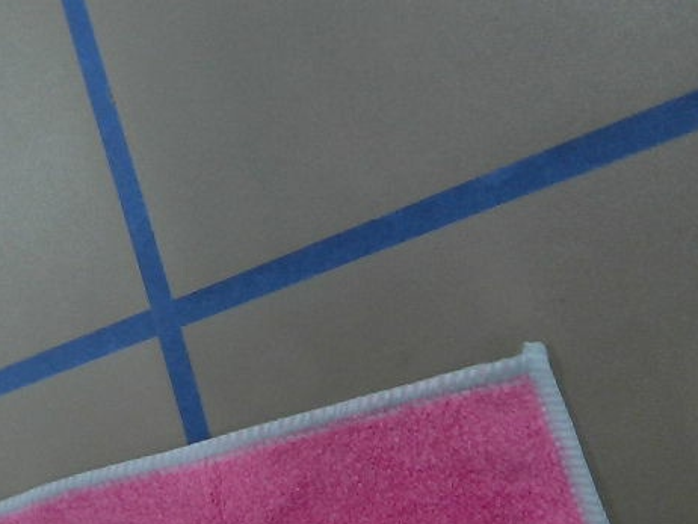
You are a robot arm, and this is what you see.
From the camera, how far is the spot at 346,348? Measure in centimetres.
22.3cm
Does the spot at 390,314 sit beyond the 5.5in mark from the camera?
Yes
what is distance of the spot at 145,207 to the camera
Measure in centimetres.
25.4cm
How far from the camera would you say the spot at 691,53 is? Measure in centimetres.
18.4cm
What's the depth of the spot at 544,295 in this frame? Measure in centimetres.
19.9cm
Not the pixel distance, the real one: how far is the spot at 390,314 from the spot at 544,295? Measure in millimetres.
47mm
